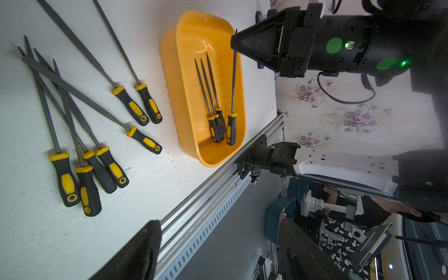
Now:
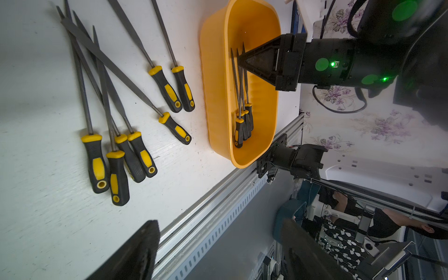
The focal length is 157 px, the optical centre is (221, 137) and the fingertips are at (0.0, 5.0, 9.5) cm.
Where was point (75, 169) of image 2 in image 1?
[45, 186]
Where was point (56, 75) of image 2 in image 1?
[21, 105]
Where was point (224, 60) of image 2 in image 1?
[180, 70]
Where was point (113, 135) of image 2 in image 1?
[80, 151]
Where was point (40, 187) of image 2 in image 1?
[11, 206]
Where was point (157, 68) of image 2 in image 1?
[119, 88]
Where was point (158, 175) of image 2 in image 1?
[131, 185]
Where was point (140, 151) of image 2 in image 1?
[109, 164]
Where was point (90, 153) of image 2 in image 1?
[59, 170]
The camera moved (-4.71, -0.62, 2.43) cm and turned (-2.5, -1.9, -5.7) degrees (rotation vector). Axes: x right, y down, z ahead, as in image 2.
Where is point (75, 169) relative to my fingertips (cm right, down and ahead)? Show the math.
In image 1: (45, 186)
Lens distortion: small
With the camera's turn undone = (45, 186) rotated by (2.5, 1.9, 5.7) degrees = (55, 160)
Shift in x = 55 − 75 = -20 px
Pixels from centre = 55 − 221 = -166 px
Depth = (focal length × move right − pixels from centre × move ahead) / shift = (157 × (-4.71) − (-166) × 2.43) / (-20) = (-739.47 − (-403.38)) / (-20) = -336.09 / (-20) = 16.8 cm
Right of the camera ≈ -15.7 cm
Down from the camera ≈ 3.2 cm
Offset = (right, down, depth) − fingertips = (-15.7, 3.2, 16.8) − (0.0, 5.0, 9.5) = (-15.7, -1.8, 7.3) cm
Would closing now pinch that exact spot? no
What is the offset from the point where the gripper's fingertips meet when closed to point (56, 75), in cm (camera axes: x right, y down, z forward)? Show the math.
In image 1: (21, 105)
Lens distortion: small
With the camera's turn undone = (21, 105) rotated by (2.5, 1.9, 5.7) degrees = (36, 80)
Shift in x = 36 − 56 = -20 px
Pixels from centre = 36 − 221 = -185 px
Depth = (focal length × move right − pixels from centre × move ahead) / shift = (157 × (-4.71) − (-185) × 2.43) / (-20) = (-739.47 − (-449.55)) / (-20) = -289.92 / (-20) = 14.5 cm
Right of the camera ≈ -15.3 cm
Down from the camera ≈ -5.4 cm
Offset = (right, down, depth) − fingertips = (-15.3, -5.4, 14.5) − (0.0, 5.0, 9.5) = (-15.3, -10.4, 5.0) cm
Would closing now pinch that exact spot? no
